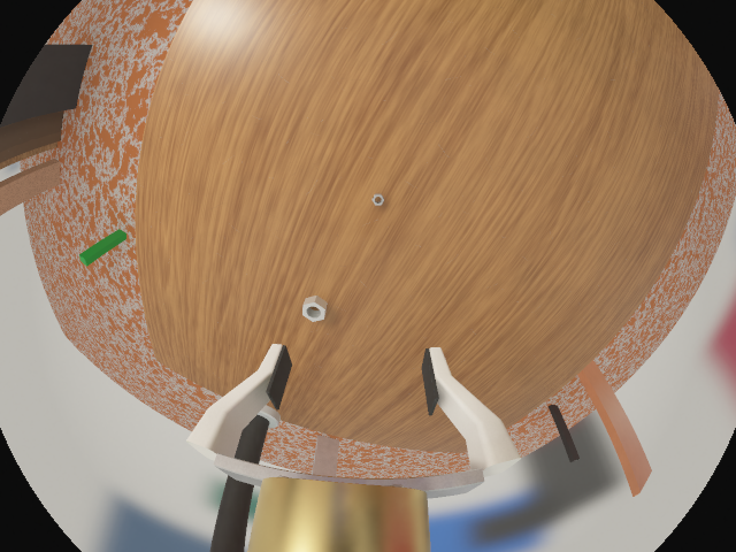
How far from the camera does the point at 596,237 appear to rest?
0.733ft

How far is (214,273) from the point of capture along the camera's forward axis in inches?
10.46

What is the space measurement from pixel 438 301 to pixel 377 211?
127 mm

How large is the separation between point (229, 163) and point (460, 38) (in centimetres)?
24.9

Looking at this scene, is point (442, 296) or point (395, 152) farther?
point (442, 296)

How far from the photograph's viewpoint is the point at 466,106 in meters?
0.171

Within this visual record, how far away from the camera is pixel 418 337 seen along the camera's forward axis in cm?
30.7

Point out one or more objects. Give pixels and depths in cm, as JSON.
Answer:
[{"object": "nut", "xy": [314, 313], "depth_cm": 28.4}]

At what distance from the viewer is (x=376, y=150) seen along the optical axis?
0.646 feet

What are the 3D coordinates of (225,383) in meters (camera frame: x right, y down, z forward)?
(-0.275, 0.208, 0.394)

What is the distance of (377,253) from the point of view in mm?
248

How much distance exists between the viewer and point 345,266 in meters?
0.257

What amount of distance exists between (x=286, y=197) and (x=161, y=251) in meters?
0.207

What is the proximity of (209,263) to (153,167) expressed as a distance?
14.4 cm

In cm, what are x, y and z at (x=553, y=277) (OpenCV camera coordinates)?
(23.9, 0.2, 25.6)

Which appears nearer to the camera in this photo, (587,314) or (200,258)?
(200,258)

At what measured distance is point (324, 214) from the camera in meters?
0.229
